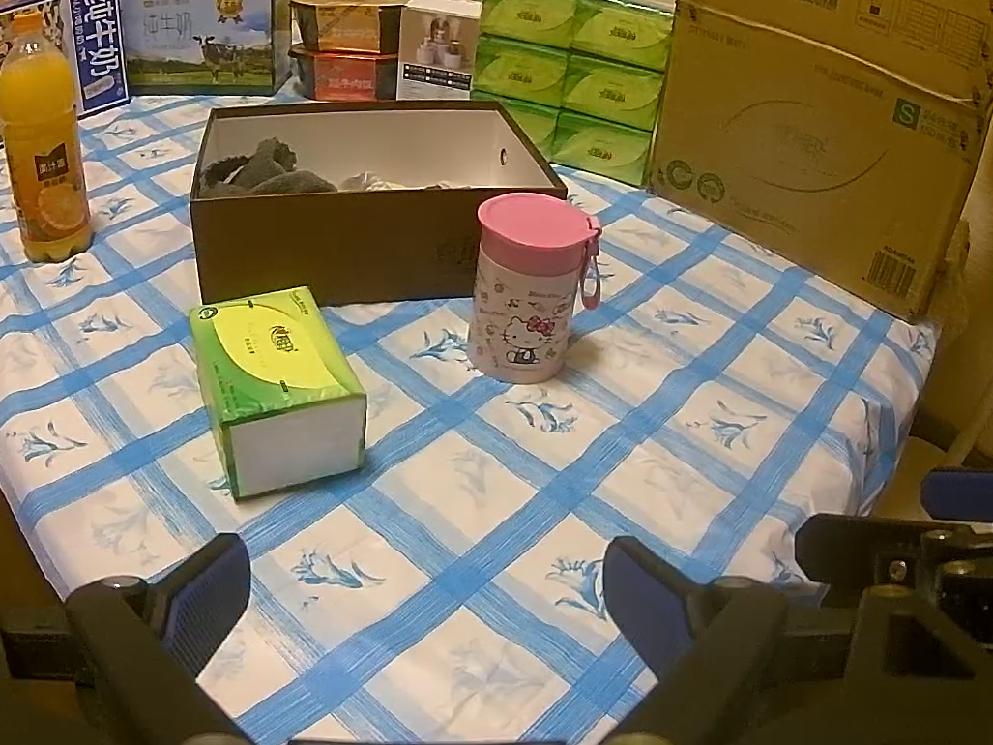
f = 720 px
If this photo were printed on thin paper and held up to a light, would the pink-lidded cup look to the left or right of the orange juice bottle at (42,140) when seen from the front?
right

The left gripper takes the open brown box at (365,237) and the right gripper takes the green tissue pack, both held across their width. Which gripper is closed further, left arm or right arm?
right arm

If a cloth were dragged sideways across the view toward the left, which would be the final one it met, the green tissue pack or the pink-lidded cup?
the green tissue pack

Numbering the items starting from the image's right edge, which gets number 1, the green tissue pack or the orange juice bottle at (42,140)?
the green tissue pack

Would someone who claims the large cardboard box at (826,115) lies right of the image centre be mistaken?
no

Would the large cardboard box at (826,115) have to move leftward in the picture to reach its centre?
yes

